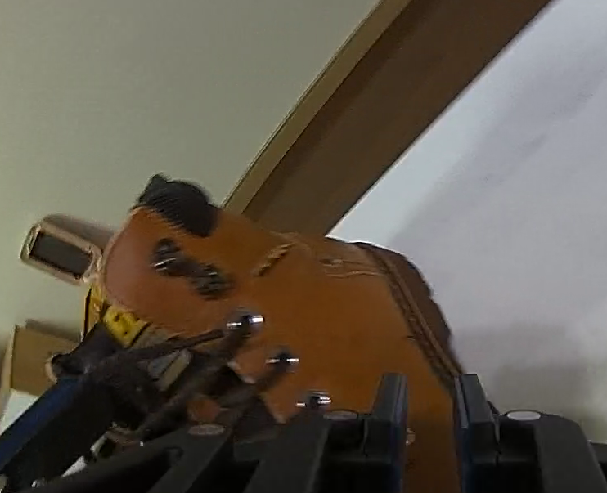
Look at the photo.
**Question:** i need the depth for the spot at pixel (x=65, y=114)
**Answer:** 1.83 meters.

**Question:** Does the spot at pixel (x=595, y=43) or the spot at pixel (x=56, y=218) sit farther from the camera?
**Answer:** The spot at pixel (x=56, y=218).

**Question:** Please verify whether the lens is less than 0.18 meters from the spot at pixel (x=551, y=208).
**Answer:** No.

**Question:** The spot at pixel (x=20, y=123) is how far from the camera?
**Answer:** 1.81 meters.

